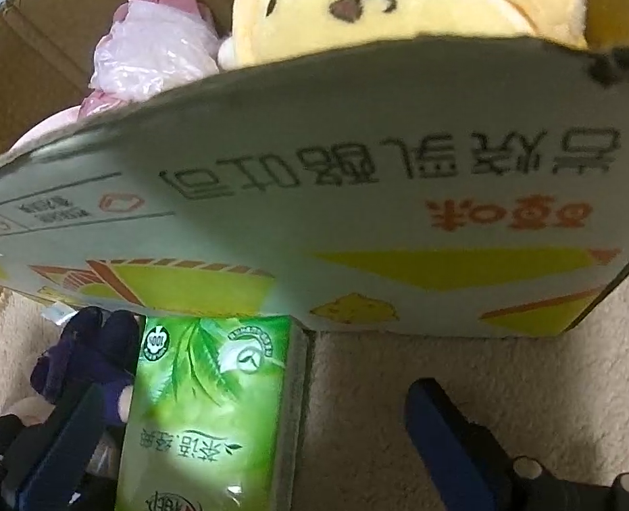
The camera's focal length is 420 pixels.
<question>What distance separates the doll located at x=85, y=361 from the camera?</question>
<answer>13.4 centimeters.</answer>
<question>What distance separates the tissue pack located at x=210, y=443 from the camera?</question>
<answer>10.5 centimeters.</answer>
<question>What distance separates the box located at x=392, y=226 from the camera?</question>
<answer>6.1 centimeters.</answer>
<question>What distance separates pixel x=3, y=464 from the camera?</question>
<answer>6.0 centimeters.</answer>
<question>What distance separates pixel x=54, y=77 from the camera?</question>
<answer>19.1 centimeters.</answer>
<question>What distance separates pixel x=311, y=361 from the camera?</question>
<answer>13.7 centimeters.</answer>
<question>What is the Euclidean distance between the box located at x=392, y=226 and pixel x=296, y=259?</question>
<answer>2.3 centimeters.</answer>
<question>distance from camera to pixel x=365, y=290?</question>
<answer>9.0 centimeters.</answer>
